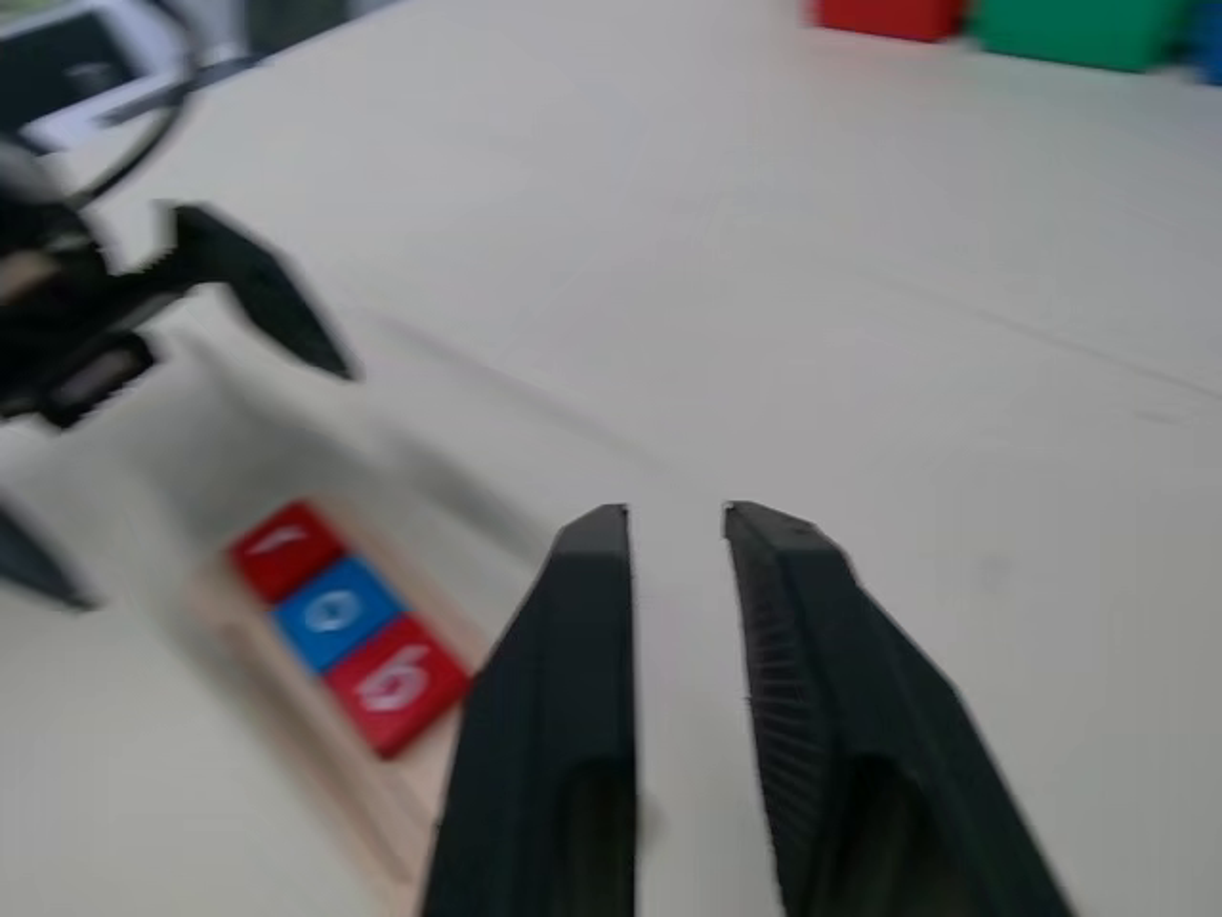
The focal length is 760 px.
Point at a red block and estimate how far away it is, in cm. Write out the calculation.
Position in the image: (287, 547)
Endpoints: (245, 580), (326, 522)
Apparent size = √((326 − 245)² + (580 − 522)²) = 100 px
True size ≈ 3.0 cm
Distance from the camera = focal length × true size / apparent size = 760 × 3.0 / 100 = 22.8 cm
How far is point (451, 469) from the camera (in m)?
0.278
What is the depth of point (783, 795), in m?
0.071
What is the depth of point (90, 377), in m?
0.216
